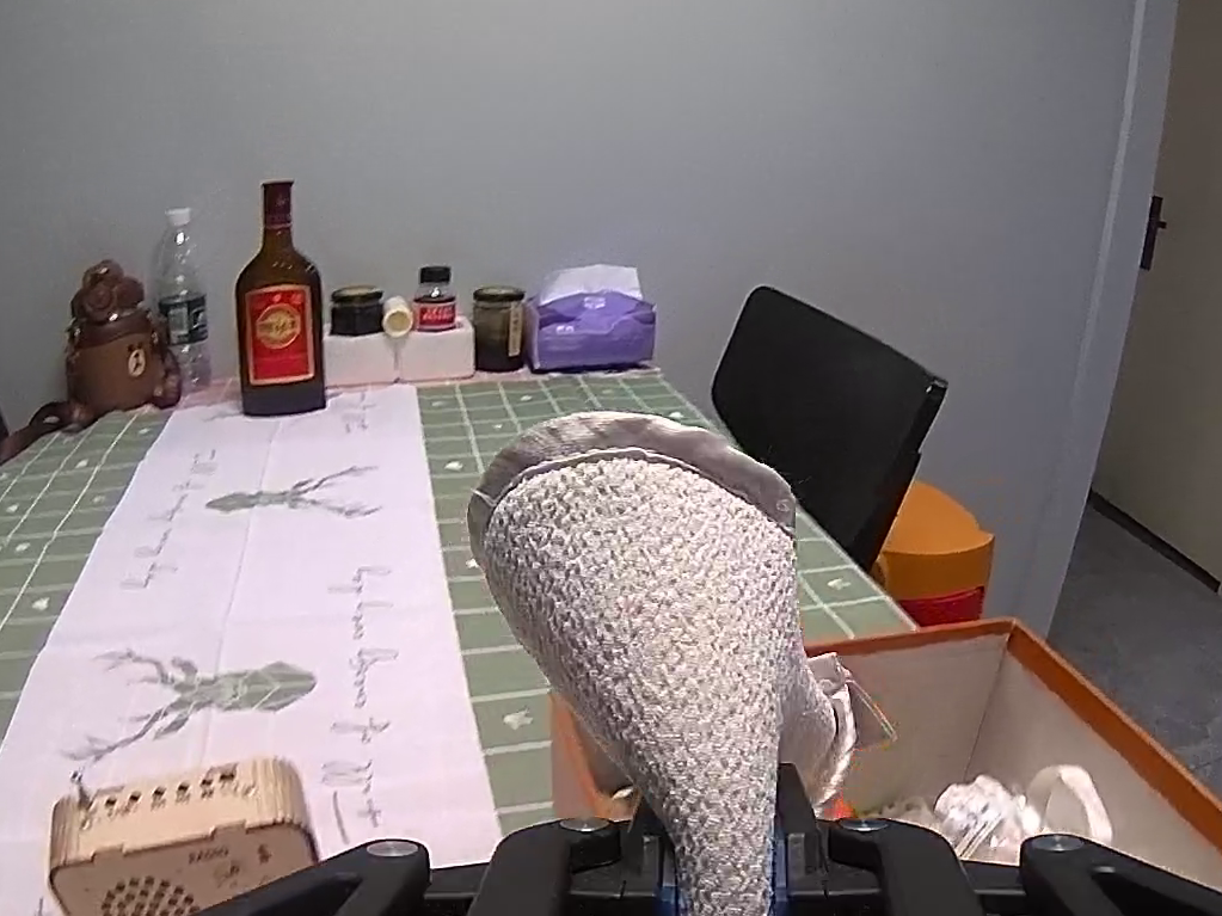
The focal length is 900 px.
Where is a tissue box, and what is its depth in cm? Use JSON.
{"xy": [597, 326], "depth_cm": 104.2}
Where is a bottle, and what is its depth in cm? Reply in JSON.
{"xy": [281, 315], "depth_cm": 81.9}
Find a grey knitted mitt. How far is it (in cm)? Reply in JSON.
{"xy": [655, 613], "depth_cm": 11.4}
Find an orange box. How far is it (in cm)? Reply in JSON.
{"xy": [1116, 727], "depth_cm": 33.6}
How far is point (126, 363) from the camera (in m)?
0.829
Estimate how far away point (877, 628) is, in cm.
59.3
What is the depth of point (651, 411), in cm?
95.9
